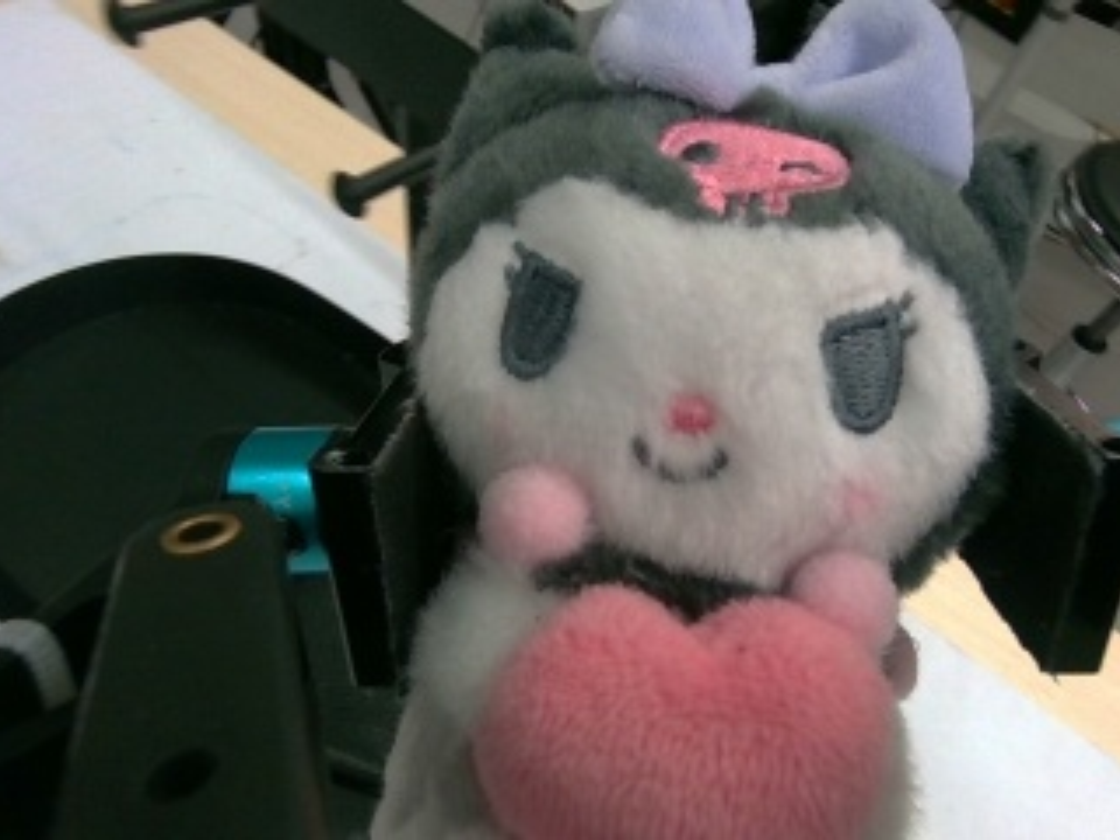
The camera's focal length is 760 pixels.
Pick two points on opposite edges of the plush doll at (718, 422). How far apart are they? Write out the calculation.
Actual span: about 6.2 cm
Edges: (424, 403), (997, 441)
Span in pixels = sqrt((997 - 424)^2 + (441 - 403)^2) = 574 px
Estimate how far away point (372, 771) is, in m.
0.24
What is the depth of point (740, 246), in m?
0.07
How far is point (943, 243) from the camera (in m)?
0.07
